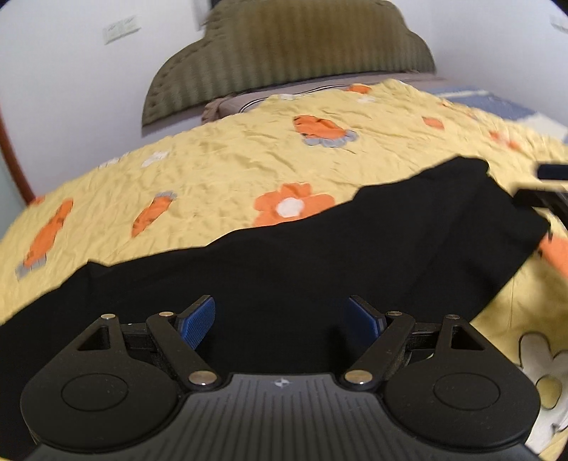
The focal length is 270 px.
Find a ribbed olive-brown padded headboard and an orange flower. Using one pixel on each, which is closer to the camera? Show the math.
Ribbed olive-brown padded headboard: at (255, 44), depth ≈ 105.6 cm
Orange flower: at (294, 202), depth ≈ 30.5 cm
Comparison: 30.5 < 105.6
Answer: orange flower
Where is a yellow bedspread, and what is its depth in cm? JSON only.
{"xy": [204, 178], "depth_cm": 39.0}
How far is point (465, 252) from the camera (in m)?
0.206
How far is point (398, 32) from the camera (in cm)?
128.0
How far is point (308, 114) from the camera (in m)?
0.574
